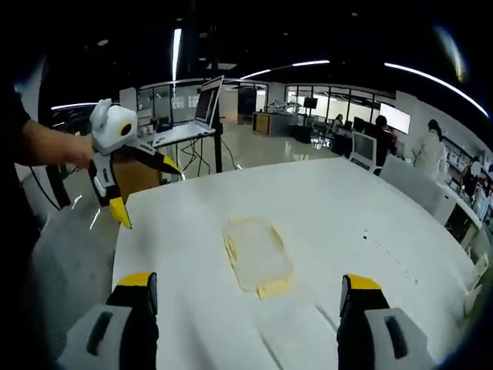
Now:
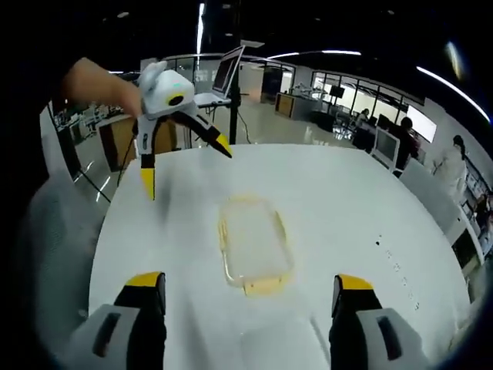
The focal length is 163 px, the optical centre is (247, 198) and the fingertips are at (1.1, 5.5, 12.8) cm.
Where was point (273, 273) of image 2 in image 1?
[279, 276]
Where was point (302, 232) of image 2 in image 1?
[297, 239]
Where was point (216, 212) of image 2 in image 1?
[220, 234]
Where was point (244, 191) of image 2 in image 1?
[241, 213]
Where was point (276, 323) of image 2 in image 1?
[289, 315]
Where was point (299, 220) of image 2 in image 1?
[292, 230]
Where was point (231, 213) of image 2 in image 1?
[234, 233]
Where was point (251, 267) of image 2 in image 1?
[259, 274]
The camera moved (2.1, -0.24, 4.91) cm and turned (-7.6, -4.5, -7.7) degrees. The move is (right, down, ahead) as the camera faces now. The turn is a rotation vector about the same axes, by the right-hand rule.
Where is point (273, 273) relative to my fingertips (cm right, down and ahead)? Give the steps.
Match in image 1: (279, 276)
Lens distortion: too large to triangulate
Estimated depth: about 22.8 cm
Right of the camera: about 4.0 cm
Down from the camera: about 11.3 cm
From the fingertips = (right, down, depth) - fingertips = (4.0, 11.3, 22.8) - (1.1, 5.5, 12.8) = (2.9, 5.8, 10.0) cm
Between the fingers? no
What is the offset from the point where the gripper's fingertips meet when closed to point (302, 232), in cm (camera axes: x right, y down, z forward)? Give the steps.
Match in image 1: (297, 239)
Lens distortion: small
Without the rotation = (297, 239) rotated by (7.6, 4.5, 7.7) degrees = (305, 225)
Shift in y = 225 - 232 = -7 px, too small to triangulate
Estimated depth: about 29.4 cm
Right of the camera: about 10.5 cm
Down from the camera: about 6.4 cm
From the fingertips = (right, down, depth) - fingertips = (10.5, 6.4, 29.4) - (1.1, 5.5, 12.8) = (9.4, 0.9, 16.6) cm
Between the fingers? no
